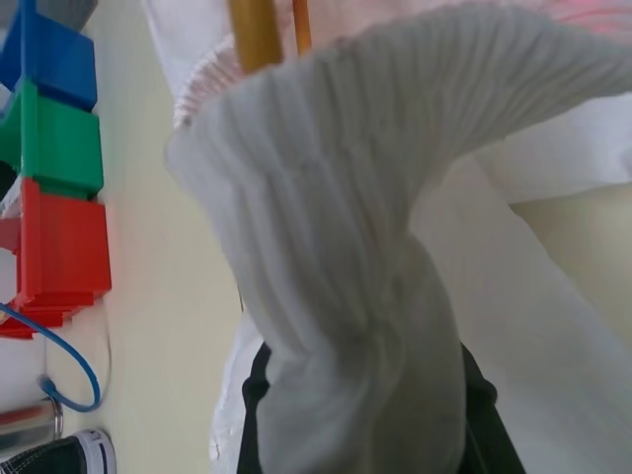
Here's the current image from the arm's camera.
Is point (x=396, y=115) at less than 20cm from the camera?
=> yes
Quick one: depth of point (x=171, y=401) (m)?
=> 0.312
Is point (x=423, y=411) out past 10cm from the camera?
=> no
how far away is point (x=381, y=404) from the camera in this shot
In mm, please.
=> 70
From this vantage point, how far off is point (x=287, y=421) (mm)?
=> 70
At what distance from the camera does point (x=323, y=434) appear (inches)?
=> 2.7
